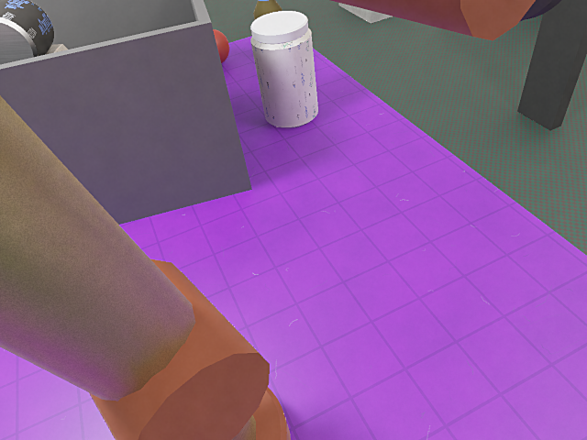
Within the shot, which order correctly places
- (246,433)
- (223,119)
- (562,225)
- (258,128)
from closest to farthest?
1. (246,433)
2. (223,119)
3. (258,128)
4. (562,225)

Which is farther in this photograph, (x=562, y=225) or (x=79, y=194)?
(x=562, y=225)

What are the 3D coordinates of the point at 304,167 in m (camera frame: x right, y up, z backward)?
(0.015, 0.073, -0.613)

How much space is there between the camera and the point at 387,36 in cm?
252.1

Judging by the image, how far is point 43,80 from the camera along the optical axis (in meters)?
0.435

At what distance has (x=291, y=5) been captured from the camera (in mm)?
3052

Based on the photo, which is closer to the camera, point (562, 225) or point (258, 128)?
point (258, 128)

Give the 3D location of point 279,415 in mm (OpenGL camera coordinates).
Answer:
(-11, -151, -343)

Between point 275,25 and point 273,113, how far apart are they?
123 mm

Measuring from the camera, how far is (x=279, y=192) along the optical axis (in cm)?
58.1

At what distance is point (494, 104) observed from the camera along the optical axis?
6.272 feet

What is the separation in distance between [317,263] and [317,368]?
122 millimetres

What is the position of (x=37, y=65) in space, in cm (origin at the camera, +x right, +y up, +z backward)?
(-24.5, 14.8, -42.4)

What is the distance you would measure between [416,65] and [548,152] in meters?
0.856

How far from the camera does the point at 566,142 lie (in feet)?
5.511

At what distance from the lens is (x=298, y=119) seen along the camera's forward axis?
2.196 feet

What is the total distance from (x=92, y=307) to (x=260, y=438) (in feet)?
0.723

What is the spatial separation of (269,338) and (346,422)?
0.106m

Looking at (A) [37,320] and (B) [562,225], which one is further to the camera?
(B) [562,225]

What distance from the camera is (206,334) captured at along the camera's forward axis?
0.224 metres

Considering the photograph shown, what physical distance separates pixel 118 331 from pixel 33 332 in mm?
31

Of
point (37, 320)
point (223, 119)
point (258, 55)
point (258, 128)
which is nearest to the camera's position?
point (37, 320)

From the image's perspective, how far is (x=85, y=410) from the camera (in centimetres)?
40.1
